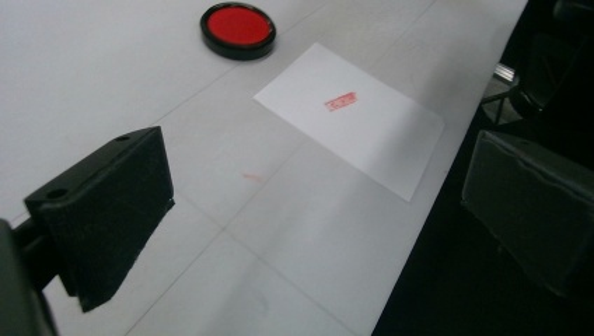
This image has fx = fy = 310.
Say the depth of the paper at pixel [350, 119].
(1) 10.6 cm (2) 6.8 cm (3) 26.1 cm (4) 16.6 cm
3
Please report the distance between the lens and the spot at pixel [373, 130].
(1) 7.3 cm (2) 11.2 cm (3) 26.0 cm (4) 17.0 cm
3
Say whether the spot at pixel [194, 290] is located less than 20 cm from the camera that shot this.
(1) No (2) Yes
2
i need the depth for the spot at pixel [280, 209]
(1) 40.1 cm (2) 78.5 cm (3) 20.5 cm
3
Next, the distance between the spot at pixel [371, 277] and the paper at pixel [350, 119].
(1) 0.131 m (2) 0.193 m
1
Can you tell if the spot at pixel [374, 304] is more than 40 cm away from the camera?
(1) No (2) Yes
1
